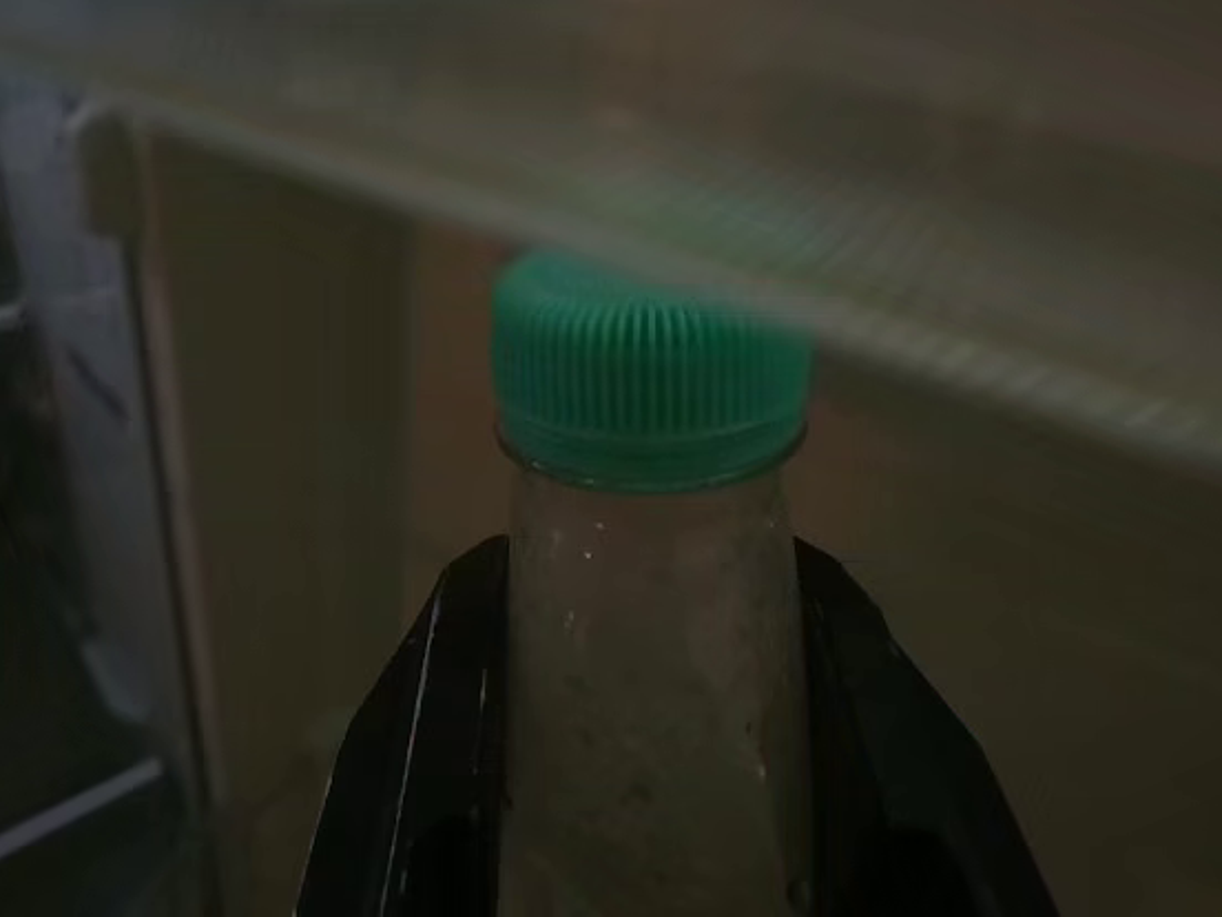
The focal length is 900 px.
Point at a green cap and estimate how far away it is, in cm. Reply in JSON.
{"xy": [649, 366], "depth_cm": 6.9}
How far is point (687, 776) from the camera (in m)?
0.076
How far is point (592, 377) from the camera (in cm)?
7.0
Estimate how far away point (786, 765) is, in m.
0.079
